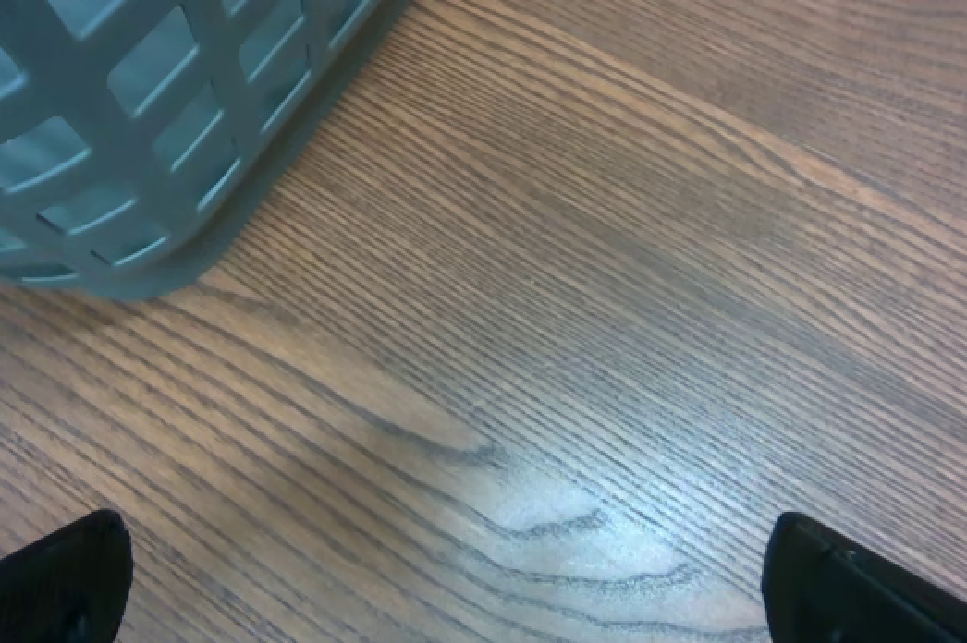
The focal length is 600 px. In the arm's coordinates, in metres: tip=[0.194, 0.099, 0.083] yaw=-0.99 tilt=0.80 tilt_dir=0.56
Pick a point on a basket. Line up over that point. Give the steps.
Basket: at (39, 121)
Going straight down, the gripper lands at: (429, 546)
Offset right in the image ~ -0.071 m
Offset up in the image ~ 0.072 m
Image right, in the arm's axes = (cos(yaw), sin(yaw)) = (cos(-0.99), sin(-0.99)) = (0.549, -0.836)
Image up, in the arm's axes = (-sin(yaw), cos(yaw)) = (0.836, 0.549)
Move = offset right * image right + offset up * image up = -0.071 * (0.549, -0.836) + 0.072 * (0.836, 0.549) = (0.021, 0.099) m
Goal = tip + move = (0.194, 0.099) + (0.021, 0.099) = (0.215, 0.198) m
Distance to move = sqrt(0.021**2 + 0.099**2) = 0.101 m
Lined up before the move (within 0.02 m)? 0.101 >= 0.02, so no
